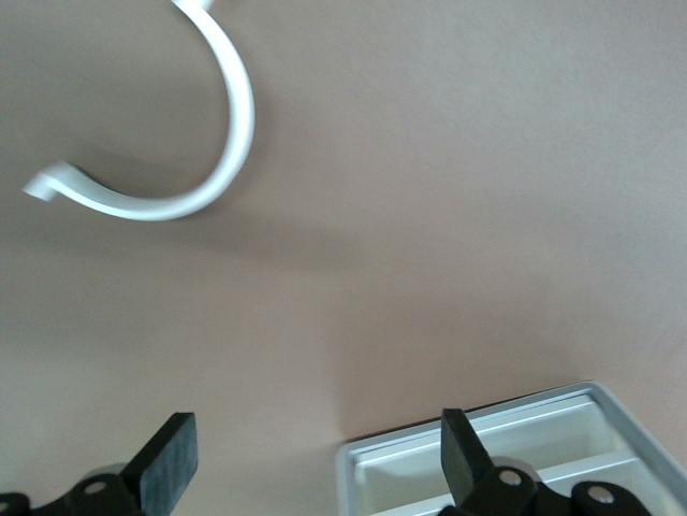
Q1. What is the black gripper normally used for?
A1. It is used for grasping and holding objects.

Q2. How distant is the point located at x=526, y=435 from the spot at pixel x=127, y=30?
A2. 0.479 m

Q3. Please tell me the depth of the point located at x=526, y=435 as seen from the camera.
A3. 0.411 m

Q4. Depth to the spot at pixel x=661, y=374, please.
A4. 0.432 m

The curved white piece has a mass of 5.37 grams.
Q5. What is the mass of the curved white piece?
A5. The curved white piece has a mass of 5.37 grams.

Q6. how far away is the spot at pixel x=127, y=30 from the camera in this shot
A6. 0.271 m

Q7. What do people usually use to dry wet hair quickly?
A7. A hair dryer

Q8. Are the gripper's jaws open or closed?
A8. Open

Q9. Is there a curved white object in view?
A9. Yes, there is

